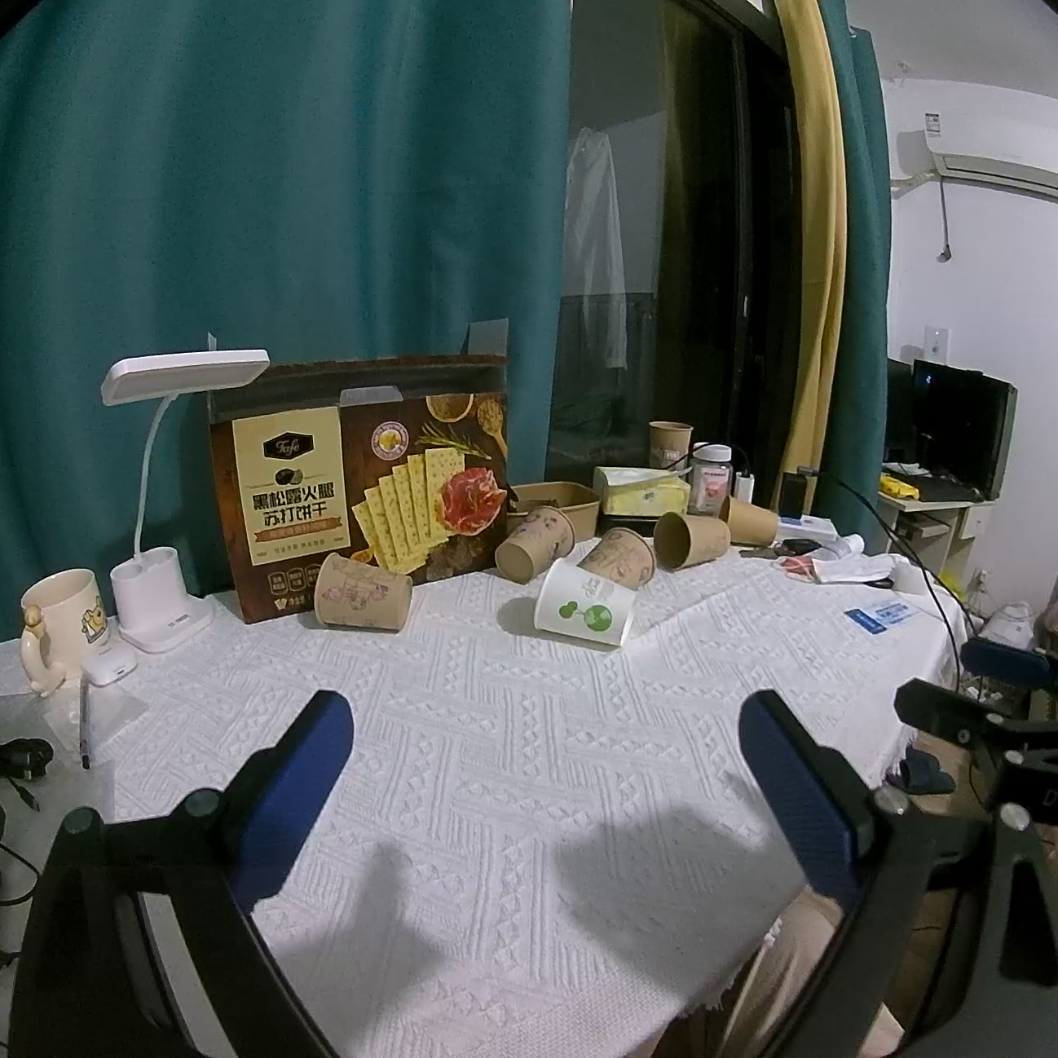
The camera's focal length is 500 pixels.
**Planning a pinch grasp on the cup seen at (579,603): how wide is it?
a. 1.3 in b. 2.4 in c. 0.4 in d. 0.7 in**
b

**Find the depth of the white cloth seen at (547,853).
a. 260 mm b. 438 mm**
a

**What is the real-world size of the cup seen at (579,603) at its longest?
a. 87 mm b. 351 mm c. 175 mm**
a

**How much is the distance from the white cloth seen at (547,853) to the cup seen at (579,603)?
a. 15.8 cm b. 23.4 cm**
b

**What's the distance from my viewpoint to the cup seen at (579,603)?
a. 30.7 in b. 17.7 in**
b

